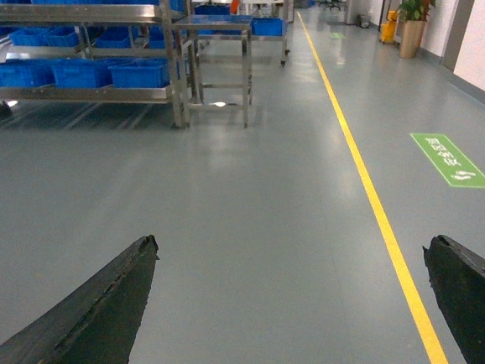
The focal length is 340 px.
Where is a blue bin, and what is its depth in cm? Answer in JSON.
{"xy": [143, 74], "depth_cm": 234.8}
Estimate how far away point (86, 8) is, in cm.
212.3
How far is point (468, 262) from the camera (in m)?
0.087
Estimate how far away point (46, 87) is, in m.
2.404
